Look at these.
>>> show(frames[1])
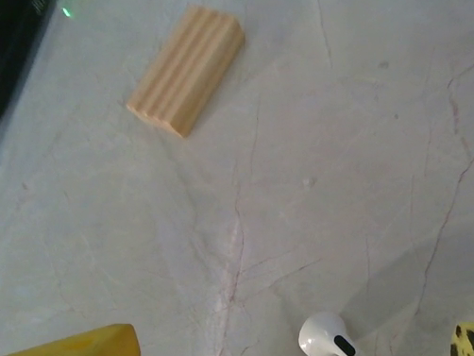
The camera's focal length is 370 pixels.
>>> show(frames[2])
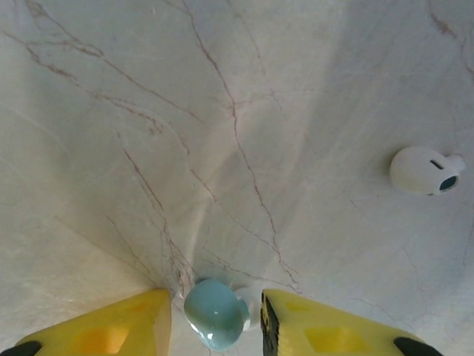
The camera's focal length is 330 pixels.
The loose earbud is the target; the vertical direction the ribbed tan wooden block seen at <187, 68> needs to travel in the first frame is down.
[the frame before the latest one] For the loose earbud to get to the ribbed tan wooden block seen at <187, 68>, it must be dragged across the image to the left.
